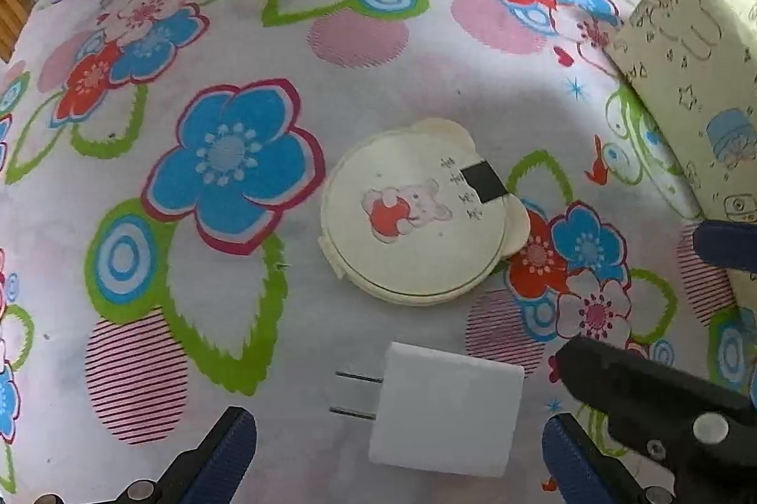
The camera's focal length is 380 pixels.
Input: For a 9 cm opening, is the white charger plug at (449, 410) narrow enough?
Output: Yes.
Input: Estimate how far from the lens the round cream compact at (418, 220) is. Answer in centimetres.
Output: 14.1 cm.
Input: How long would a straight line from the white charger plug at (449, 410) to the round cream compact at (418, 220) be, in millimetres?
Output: 70 mm.
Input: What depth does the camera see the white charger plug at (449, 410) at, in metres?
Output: 0.114 m.
